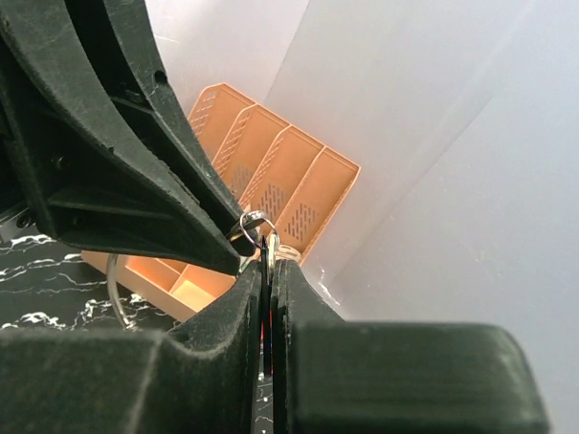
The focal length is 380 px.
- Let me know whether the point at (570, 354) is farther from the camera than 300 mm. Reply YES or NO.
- YES
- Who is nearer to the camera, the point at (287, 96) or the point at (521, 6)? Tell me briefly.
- Closer: the point at (521, 6)
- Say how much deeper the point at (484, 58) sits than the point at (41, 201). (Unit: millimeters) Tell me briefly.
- Depth difference is 455 mm.
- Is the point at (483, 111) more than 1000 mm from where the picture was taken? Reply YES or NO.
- NO
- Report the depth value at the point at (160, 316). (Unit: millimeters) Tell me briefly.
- It's 600 mm away.
